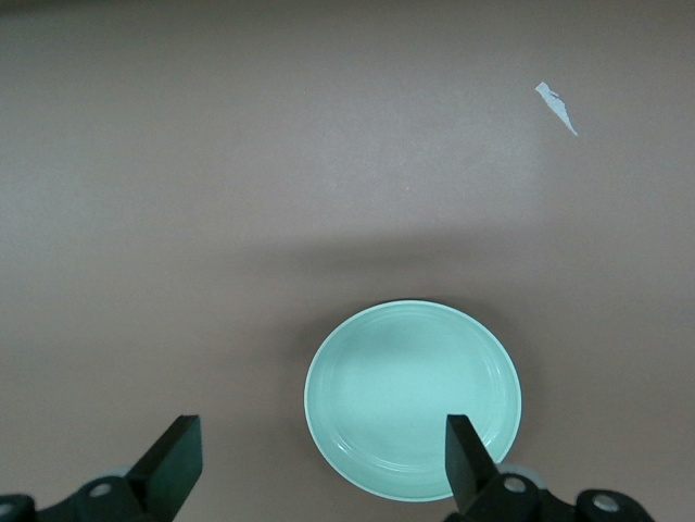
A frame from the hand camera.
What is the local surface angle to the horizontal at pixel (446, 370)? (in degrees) 2
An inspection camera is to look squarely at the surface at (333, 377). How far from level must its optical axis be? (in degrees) 67
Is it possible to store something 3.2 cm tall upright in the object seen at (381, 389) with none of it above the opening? no
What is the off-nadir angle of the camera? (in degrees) 11
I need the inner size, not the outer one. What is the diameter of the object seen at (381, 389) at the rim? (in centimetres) 18.8
